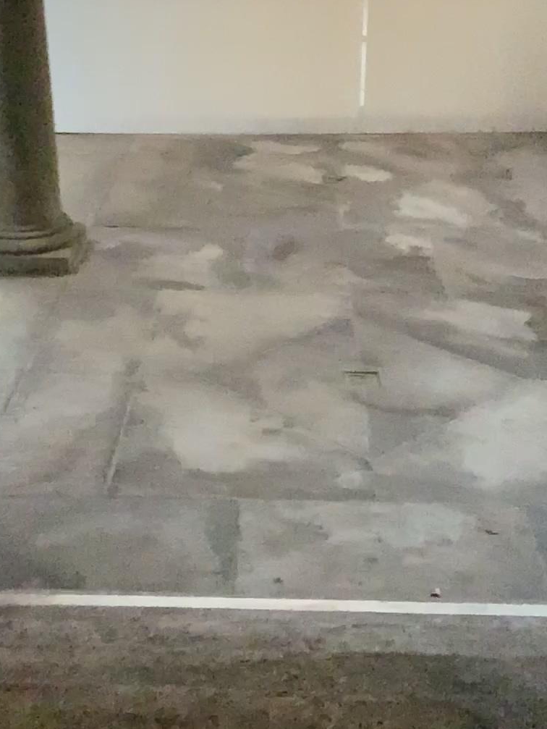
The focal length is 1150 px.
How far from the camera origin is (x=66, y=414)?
465 centimetres

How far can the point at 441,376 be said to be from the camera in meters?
4.95

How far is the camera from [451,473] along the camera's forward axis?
4.26 meters

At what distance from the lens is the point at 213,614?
3.18 metres

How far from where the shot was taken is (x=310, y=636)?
9.63ft

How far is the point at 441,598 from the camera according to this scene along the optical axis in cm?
350

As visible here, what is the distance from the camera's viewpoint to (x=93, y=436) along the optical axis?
4.51 meters

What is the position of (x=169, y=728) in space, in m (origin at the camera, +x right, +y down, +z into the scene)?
(-0.19, 0.67, 2.14)

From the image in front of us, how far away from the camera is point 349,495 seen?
13.6 ft

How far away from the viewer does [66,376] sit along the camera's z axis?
494cm
